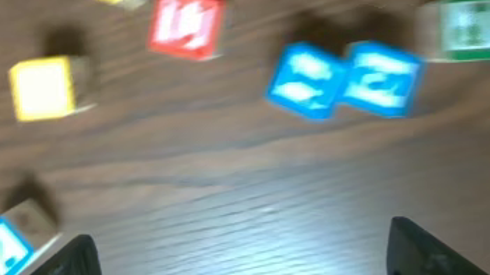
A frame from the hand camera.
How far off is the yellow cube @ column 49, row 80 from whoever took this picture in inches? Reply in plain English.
The camera is 9.4 inches from the yellow cube @ column 49, row 80.
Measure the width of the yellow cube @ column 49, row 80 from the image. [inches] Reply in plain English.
Probably around 1.6 inches.
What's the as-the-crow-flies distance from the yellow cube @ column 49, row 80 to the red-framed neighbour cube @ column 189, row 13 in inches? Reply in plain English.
Roughly 3.3 inches.
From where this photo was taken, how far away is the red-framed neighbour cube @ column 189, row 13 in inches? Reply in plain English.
Its depth is about 8.9 inches.
